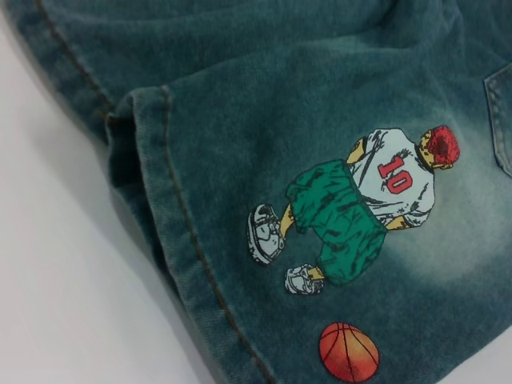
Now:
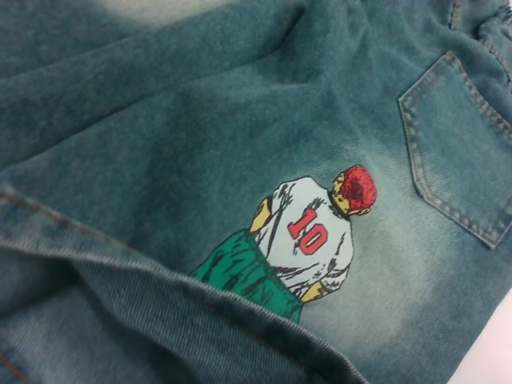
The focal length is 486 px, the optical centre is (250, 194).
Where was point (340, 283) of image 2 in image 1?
[421, 222]
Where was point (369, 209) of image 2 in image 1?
[451, 165]
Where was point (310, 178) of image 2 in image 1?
[401, 131]
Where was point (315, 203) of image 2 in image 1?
[403, 153]
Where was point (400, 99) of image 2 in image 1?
[485, 80]
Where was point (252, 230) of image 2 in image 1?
[348, 161]
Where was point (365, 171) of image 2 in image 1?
[450, 132]
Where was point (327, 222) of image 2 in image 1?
[412, 171]
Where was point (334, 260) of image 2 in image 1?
[416, 203]
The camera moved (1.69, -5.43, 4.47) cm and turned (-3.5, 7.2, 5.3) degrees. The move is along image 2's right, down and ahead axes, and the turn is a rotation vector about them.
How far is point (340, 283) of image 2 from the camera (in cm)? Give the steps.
In image 1: (421, 222)
Lens distortion: small
Corrected for the turn = (421, 222) rotated by (3.5, -7.2, -5.3) degrees = (355, 179)
Disparity in y = 179 - 283 = -104 px
Pixels from centre = 179 - 194 = -15 px
Depth = (focal length × move down - pixels from centre × move ahead) / disparity = (486 × (-5.43) - (-15) × 4.47) / (-104) = (-2638.98 - (-67.05)) / (-104) = -2571.93 / (-104) = 24.7 cm
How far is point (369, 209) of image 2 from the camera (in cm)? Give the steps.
In image 1: (451, 165)
Lens distortion: small
Corrected for the turn = (451, 165) rotated by (3.5, -7.2, -5.3) degrees = (379, 122)
Disparity in y = 122 - 209 = -87 px
Pixels from centre = 122 - 194 = -72 px
Depth = (focal length × move down - pixels from centre × move ahead) / disparity = (486 × (-5.43) - (-72) × 4.47) / (-87) = (-2638.98 - (-321.84)) / (-87) = -2317.14 / (-87) = 26.6 cm
